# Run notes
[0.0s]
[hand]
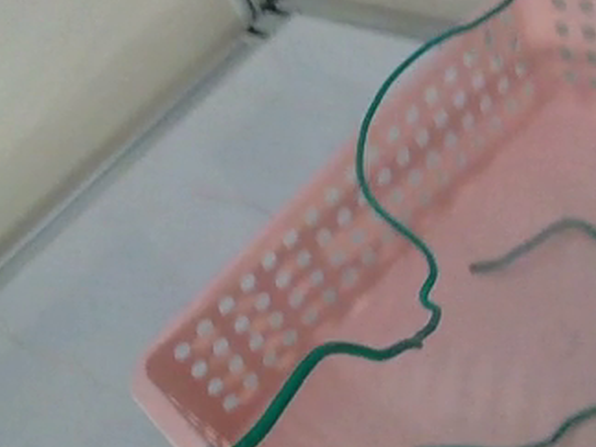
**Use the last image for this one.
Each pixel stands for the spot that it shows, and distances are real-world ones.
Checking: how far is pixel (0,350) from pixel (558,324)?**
363 mm

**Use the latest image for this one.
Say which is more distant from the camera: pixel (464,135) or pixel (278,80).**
Pixel (278,80)

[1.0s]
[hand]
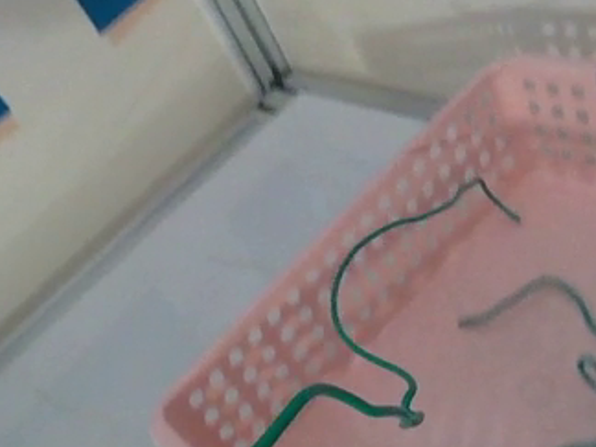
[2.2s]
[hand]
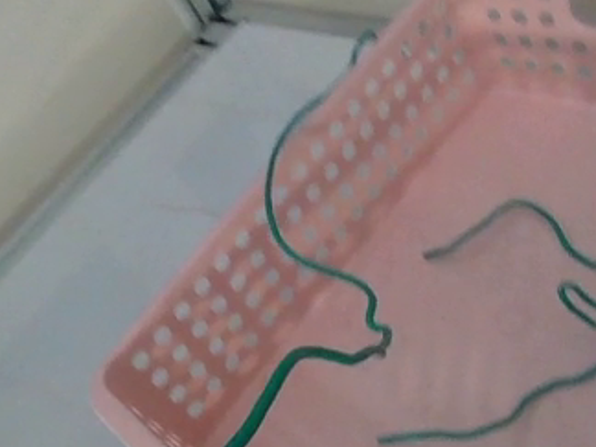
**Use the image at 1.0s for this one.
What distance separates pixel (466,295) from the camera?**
428 mm

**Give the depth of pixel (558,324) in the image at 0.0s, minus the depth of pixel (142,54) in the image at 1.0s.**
-339 mm

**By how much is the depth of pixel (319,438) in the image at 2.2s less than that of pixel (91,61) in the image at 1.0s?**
312 mm

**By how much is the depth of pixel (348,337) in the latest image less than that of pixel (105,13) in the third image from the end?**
258 mm

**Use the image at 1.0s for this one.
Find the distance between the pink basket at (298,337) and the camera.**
397 mm

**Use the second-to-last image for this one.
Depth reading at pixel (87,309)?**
579 mm

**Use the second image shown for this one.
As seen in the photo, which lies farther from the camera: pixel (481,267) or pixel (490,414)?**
Pixel (481,267)

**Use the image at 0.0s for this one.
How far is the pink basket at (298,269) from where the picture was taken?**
358 mm

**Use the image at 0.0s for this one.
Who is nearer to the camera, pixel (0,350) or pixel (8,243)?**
Pixel (0,350)

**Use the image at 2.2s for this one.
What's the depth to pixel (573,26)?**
371 mm

